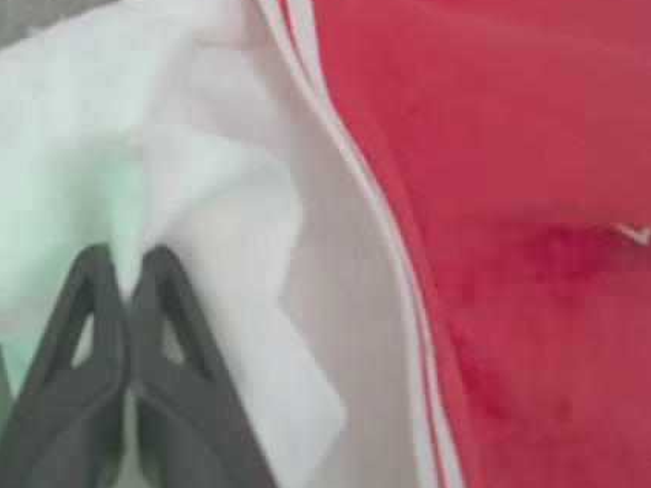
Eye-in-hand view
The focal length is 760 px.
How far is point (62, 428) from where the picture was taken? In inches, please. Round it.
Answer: ~3 inches
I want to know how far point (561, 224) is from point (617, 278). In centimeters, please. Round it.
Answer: ~2 centimeters
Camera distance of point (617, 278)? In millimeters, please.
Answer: ~171 millimeters
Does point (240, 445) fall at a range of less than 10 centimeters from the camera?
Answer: Yep
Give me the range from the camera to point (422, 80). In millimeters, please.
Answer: ~143 millimeters
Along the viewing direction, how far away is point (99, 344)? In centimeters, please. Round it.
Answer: ~8 centimeters
